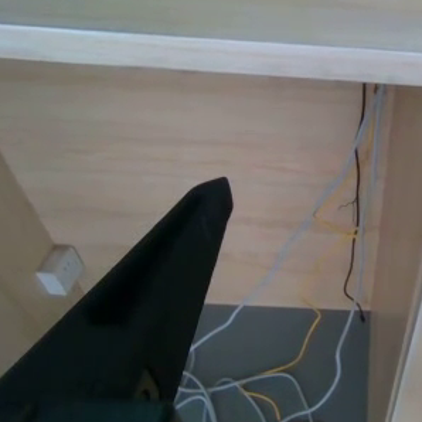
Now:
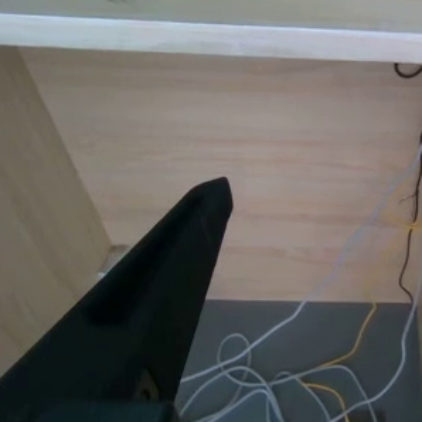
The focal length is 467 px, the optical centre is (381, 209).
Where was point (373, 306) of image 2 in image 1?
[317, 313]
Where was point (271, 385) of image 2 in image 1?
[209, 392]
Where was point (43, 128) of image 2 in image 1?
out of view
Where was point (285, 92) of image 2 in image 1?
[212, 92]
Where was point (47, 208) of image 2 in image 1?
out of view
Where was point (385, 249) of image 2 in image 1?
[331, 256]
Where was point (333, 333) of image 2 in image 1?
[279, 339]
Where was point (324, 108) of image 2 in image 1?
[255, 109]
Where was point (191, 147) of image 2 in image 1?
[122, 147]
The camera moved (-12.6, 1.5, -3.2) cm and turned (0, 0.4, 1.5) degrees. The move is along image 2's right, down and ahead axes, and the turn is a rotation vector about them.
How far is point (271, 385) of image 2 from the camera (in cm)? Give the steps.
Match in image 1: (209, 392)
Lens distortion: small
Corrected for the turn = (209, 392) rotated by (0, -0.4, -1.5) degrees = (210, 397)
Parallax in x = 210 - 271 = -61 px
Pixels from centre = 210 - 381 = -171 px
Depth = (focal length · move right - pixels from centre · move ahead) / parallax = (467 · (-12.6) - (-171) · (-3.2)) / (-61) = (-5884.2 - 547.2) / (-61) = -6431.4 / (-61) = 105.4 cm
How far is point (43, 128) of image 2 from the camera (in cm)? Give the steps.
Match in image 1: out of view, so can't triangulate
Depth by eye ≈ 80.1 cm
